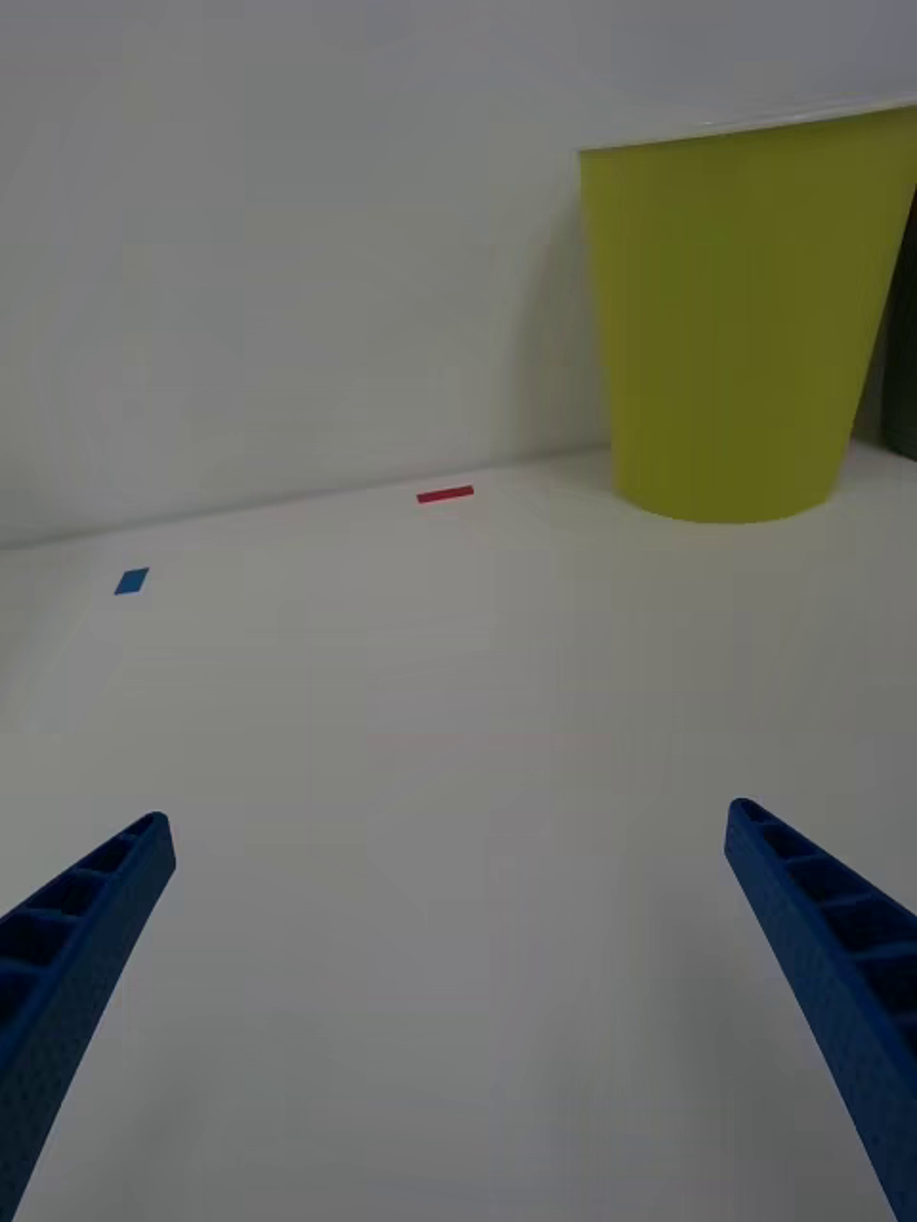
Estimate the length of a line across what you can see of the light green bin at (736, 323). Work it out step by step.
Actual size ~ 23.0 cm
Edge pixels: (746, 132), (791, 515)
Size in pixels = sqrt((791 - 746)**2 + (515 - 132)**2) = 386 px
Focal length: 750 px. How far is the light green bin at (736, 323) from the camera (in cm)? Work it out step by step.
Distance from the camera = focal length * actual size / size in pixels = 750 * 23.0 / 386 = 44.7 cm
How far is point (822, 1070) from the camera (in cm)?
19.5
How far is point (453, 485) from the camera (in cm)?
62.0
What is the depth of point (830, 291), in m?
0.415
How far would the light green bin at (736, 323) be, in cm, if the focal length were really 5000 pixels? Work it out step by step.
Distance from the camera = focal length * actual size / size in pixels = 5000 * 23.0 / 386 = 297.9 cm
